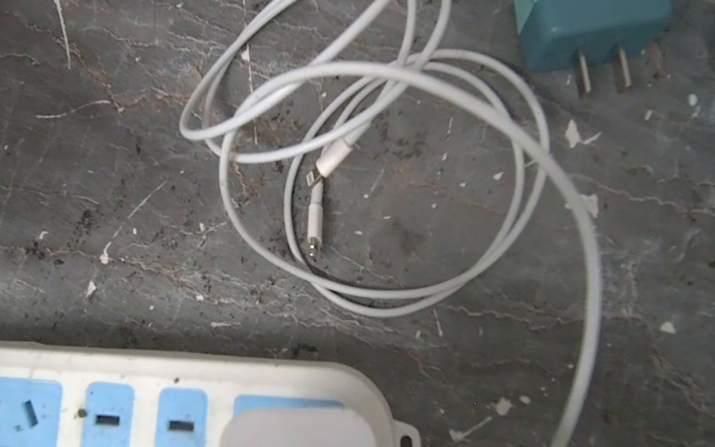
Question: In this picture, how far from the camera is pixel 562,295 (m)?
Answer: The depth is 0.182m.

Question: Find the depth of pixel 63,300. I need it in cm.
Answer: I'd estimate 18.4cm.

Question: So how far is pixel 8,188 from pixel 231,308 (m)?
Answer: Estimated: 0.106m.

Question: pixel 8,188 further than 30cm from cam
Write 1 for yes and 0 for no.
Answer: 0

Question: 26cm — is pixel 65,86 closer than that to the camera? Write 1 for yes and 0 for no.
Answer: 1

